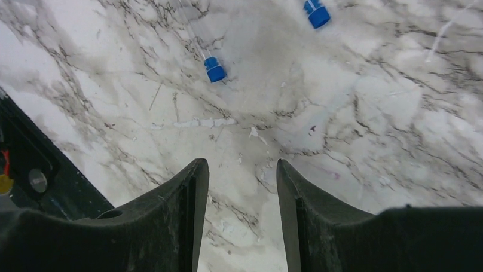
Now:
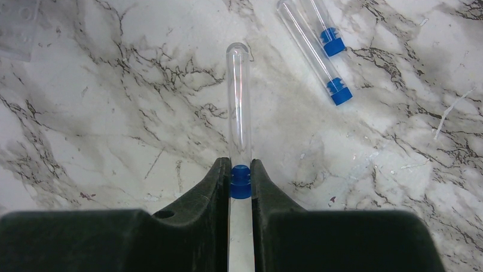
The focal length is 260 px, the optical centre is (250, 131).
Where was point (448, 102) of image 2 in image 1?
[447, 16]
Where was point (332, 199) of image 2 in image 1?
[313, 128]
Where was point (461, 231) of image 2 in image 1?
[451, 163]
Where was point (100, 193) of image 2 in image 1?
[118, 123]
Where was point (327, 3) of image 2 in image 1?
out of view
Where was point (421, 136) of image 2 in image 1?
[410, 59]
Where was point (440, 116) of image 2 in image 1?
[435, 34]
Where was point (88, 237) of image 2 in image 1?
on the gripper
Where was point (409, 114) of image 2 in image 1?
[398, 34]
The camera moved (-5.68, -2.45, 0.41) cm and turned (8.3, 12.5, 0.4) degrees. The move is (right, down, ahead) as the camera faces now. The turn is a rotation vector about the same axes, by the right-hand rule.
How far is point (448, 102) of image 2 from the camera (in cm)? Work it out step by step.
Same point in image 1: (447, 16)
Lens distortion: small
Corrected for the turn = (447, 16) rotated by (-8.3, -12.5, -0.4) degrees = (362, 68)
Disparity in x = 362 − 448 = -86 px
Pixels from centre = 362 − 250 = 112 px
Depth = (focal length × move right − pixels from centre × move ahead) ÷ disparity = (260 × (-5.68) − 112 × 0.41) ÷ (-86) = (-1476.8 − 45.92) ÷ (-86) = -1522.72 ÷ (-86) = 17.7 cm
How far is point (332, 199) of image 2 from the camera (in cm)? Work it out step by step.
Same point in image 1: (313, 128)
Lens distortion: small
Corrected for the turn = (313, 128) rotated by (-8.3, -12.5, -0.4) degrees = (255, 165)
Disparity in x = 255 − 332 = -77 px
Pixels from centre = 255 − 250 = 5 px
Depth = (focal length × move right − pixels from centre × move ahead) ÷ disparity = (260 × (-5.68) − 5 × 0.41) ÷ (-77) = (-1476.8 − 2.05) ÷ (-77) = -1478.85 ÷ (-77) = 19.2 cm
